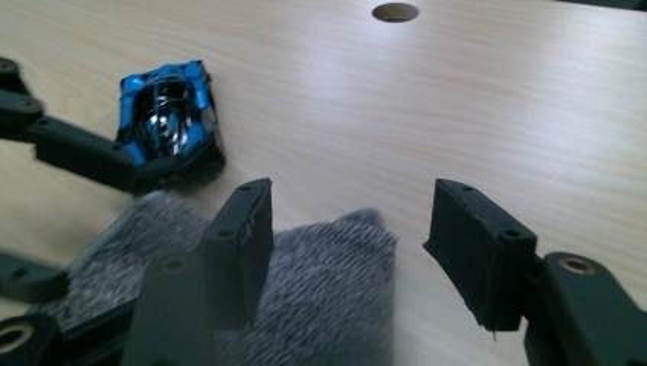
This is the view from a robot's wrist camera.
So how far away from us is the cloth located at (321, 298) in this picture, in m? 0.113 metres
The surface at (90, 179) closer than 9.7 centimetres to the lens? no
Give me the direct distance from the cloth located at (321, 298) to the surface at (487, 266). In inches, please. 2.3 inches
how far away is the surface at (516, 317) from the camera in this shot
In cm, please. 7.3 centimetres
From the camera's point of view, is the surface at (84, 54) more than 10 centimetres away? yes
